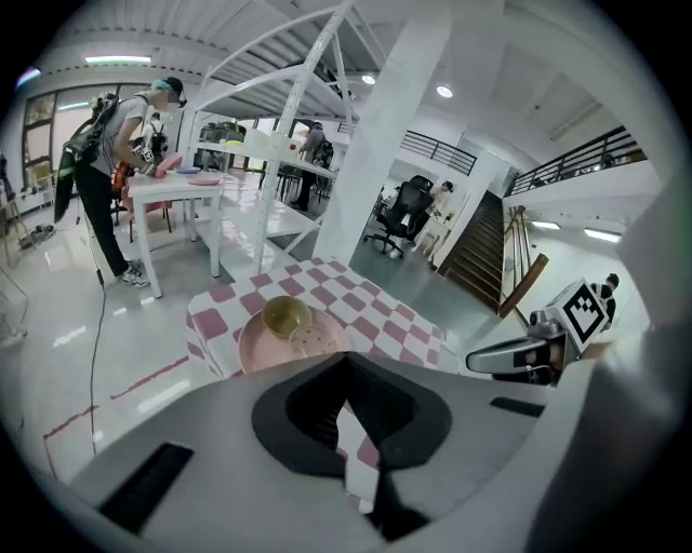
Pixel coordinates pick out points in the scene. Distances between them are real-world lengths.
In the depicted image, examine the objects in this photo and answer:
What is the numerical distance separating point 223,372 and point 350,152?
1.12 metres

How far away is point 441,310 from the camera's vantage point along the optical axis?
66.48 inches

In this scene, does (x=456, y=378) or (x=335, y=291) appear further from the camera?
(x=335, y=291)

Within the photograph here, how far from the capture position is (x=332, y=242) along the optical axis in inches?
43.22

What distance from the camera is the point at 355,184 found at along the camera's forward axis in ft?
2.92

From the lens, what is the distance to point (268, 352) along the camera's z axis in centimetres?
31.6

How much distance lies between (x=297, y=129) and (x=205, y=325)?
7661mm

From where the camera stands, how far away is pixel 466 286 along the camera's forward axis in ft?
7.87

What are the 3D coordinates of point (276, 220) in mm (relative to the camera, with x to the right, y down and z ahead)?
(-452, -366, 1044)

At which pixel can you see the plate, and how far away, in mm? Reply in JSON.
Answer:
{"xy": [261, 348], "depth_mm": 316}

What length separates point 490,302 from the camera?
221.1cm

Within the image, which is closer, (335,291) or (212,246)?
(335,291)

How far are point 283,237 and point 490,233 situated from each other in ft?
14.00

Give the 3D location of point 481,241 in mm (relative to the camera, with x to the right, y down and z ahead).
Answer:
(2965, -696, 2814)

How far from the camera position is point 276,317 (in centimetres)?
38.6

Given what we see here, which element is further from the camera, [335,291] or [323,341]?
[335,291]

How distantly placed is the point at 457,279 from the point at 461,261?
0.39 metres

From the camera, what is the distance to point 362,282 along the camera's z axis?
70.1cm
